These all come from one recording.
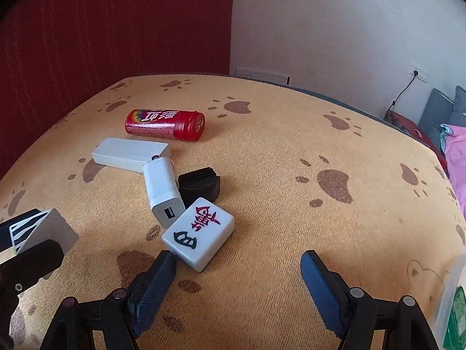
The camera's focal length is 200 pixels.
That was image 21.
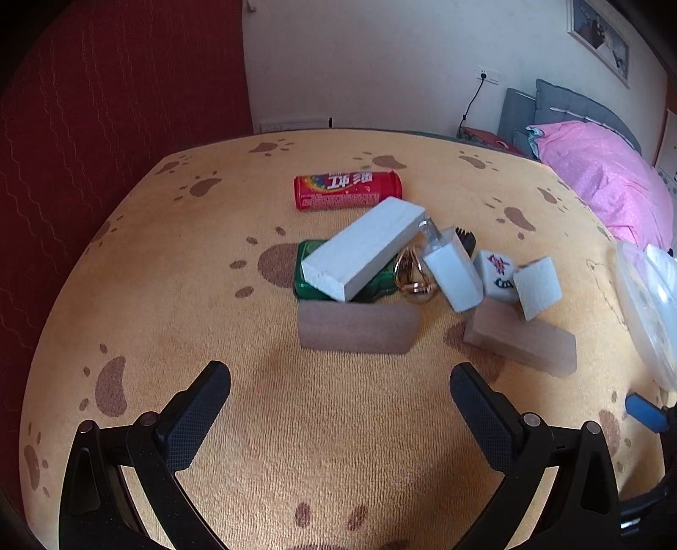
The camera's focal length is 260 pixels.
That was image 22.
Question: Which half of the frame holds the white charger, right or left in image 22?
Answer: right

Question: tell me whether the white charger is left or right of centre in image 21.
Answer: left

